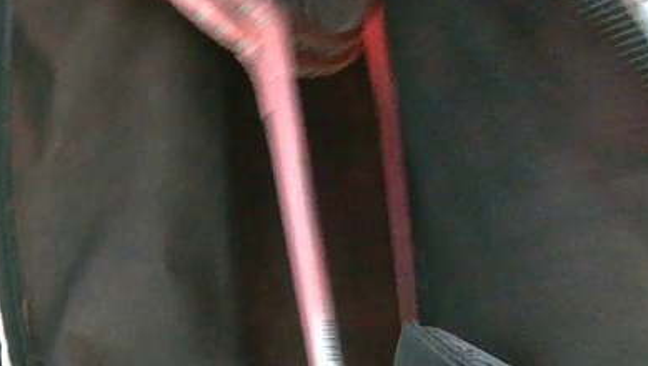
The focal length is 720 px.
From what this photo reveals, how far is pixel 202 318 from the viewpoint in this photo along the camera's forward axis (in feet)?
0.990

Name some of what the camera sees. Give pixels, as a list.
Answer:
- racket (314,348)

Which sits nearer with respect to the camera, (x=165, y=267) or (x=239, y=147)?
(x=165, y=267)

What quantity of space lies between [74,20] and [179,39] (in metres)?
0.049

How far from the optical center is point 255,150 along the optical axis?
32.7 cm

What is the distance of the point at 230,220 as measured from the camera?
31.8 centimetres

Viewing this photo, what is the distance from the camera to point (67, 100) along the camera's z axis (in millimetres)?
314

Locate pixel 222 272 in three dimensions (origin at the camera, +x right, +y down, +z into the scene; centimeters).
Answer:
(-4.5, 3.9, 31.0)

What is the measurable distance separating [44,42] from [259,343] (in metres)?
0.166

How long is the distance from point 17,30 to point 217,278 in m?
0.142

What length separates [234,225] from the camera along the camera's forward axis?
317 millimetres

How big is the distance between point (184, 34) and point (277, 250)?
0.111m

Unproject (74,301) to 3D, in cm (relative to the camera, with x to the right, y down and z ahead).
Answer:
(-10.5, 5.0, 28.6)

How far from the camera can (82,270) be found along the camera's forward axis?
0.292 metres

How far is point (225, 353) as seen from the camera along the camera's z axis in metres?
0.300

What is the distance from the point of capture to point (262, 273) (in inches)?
12.36
